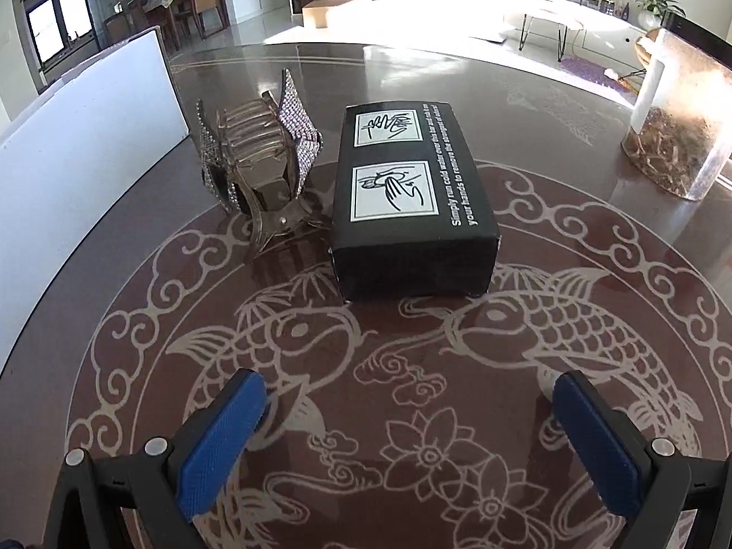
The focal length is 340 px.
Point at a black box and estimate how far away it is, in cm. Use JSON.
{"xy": [415, 227], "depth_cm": 11.2}
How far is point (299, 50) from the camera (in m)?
0.34
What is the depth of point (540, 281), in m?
0.14
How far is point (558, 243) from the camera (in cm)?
15.4
